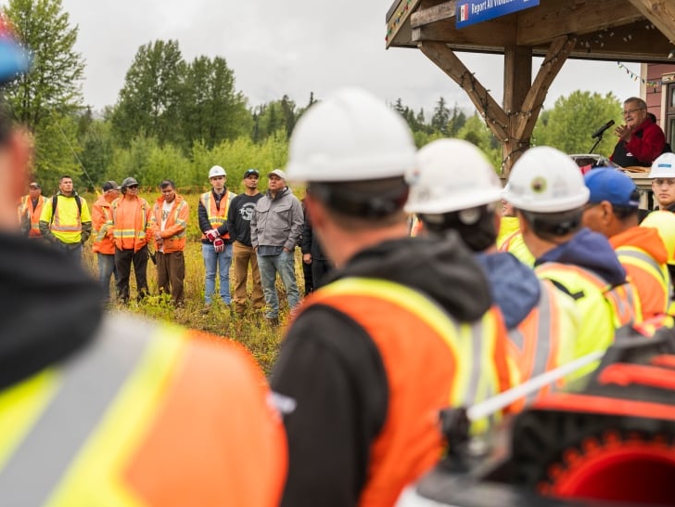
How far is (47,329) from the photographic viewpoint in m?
0.71

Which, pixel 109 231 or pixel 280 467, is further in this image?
pixel 109 231

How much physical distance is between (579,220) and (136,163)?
59.0 metres

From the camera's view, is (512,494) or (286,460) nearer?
(512,494)

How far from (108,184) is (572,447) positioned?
11.8m

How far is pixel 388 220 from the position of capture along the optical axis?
5.61ft

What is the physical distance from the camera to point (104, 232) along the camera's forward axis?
37.6 ft

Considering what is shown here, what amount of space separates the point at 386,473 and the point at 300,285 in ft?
35.5

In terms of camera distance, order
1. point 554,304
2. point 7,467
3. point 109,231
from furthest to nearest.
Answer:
point 109,231
point 554,304
point 7,467

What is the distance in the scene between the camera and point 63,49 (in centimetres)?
4033

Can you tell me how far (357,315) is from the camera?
1.54 m

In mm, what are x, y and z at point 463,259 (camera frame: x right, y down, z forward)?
(296, 14, 1720)

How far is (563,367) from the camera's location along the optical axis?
2.11 m

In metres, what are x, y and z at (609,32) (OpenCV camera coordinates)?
(3.40, -2.77, 9.16)

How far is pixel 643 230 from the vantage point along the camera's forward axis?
3.66m

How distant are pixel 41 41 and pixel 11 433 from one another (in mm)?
44143

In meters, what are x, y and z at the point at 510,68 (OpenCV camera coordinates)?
(2.14, -2.29, 9.06)

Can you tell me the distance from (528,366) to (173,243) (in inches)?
367

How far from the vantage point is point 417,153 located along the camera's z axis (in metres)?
2.33

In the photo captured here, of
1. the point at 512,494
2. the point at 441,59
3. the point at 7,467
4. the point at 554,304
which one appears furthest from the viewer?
the point at 441,59

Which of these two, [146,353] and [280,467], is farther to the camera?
[280,467]

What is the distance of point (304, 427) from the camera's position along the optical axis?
58.7 inches

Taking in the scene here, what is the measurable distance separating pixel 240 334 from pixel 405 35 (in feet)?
14.1
